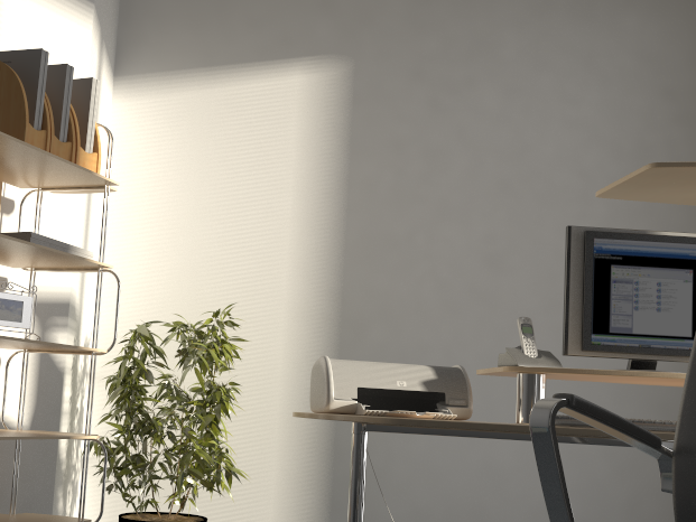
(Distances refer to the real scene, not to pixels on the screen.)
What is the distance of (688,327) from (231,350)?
6.08 ft

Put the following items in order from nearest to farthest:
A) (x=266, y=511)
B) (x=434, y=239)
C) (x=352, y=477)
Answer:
(x=352, y=477) → (x=266, y=511) → (x=434, y=239)

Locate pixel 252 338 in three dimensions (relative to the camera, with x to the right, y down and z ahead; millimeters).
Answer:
(-413, 338, 4291)

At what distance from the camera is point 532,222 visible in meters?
4.55

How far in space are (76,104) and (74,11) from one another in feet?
2.23

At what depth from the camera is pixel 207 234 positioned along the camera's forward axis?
4.33 m

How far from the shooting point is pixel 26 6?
3.21m

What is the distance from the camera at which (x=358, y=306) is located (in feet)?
14.4

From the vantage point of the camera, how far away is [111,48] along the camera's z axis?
4210 millimetres

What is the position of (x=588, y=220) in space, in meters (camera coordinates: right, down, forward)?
(1.10, -0.19, 4.59)

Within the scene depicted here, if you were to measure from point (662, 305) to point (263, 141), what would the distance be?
2121mm

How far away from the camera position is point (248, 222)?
172 inches

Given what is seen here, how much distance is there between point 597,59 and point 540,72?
29cm

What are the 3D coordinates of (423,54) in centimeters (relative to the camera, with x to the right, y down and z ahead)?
(34, -94, 459)

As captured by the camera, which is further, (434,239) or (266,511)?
(434,239)

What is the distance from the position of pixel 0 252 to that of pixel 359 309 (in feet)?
6.44

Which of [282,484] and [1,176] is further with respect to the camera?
[282,484]

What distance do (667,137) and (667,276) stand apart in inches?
79.5

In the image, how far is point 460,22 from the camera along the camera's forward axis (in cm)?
463

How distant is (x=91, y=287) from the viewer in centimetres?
402

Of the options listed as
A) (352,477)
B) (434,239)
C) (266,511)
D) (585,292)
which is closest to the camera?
(352,477)

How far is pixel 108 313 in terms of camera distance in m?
4.22

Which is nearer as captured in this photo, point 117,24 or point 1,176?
point 1,176
